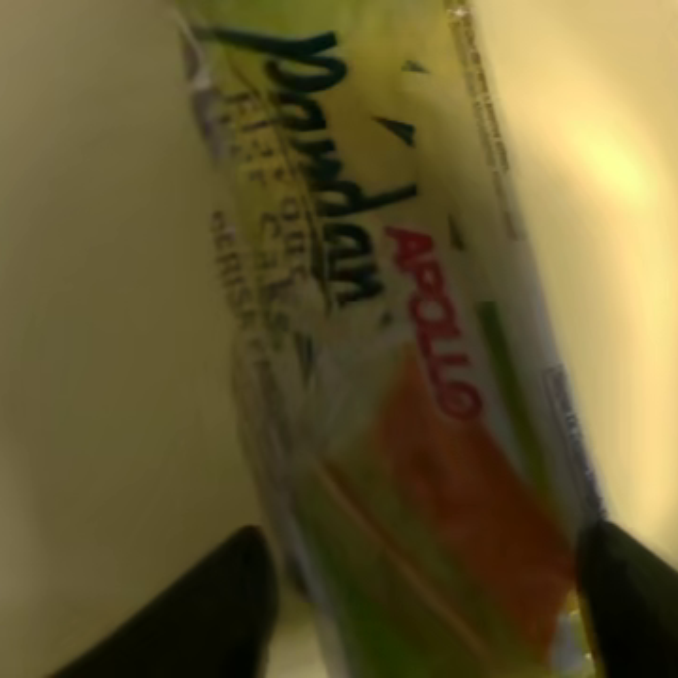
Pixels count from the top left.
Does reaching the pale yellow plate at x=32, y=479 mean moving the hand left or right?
left
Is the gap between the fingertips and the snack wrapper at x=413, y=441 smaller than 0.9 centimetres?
No
